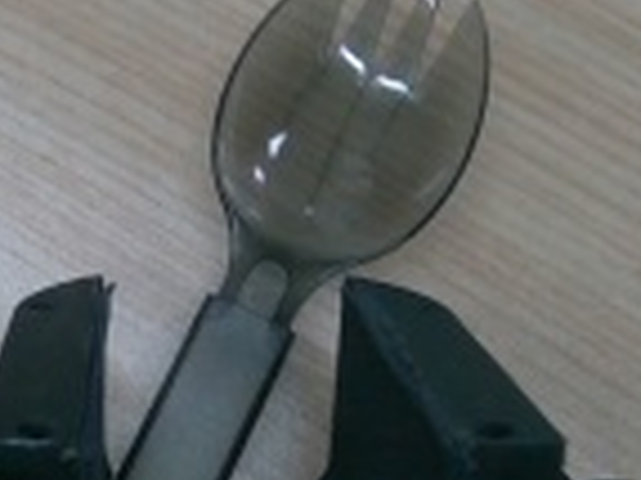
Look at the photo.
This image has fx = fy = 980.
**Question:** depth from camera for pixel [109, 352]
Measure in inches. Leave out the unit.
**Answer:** 4.4

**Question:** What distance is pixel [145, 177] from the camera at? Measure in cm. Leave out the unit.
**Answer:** 12.2

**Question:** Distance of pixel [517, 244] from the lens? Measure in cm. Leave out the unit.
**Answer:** 12.7

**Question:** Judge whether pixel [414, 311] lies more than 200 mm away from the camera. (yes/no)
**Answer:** No

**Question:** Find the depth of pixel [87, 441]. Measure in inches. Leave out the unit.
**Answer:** 2.9

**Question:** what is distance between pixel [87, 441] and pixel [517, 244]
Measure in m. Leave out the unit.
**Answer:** 0.070

